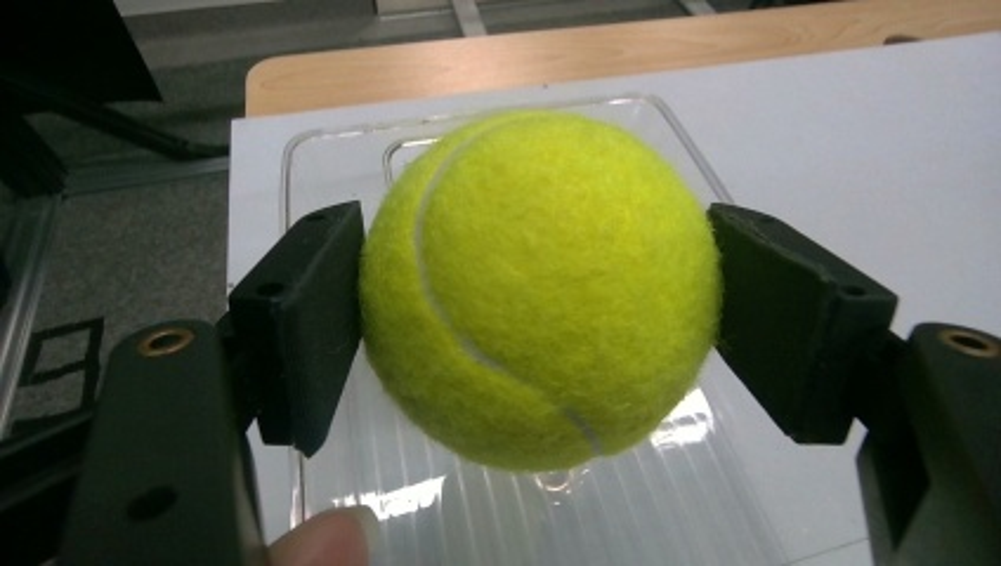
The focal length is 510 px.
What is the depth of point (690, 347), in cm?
9.2
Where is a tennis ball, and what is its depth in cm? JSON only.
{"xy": [539, 284], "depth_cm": 8.3}
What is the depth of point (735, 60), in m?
0.424
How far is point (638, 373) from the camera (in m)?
0.087
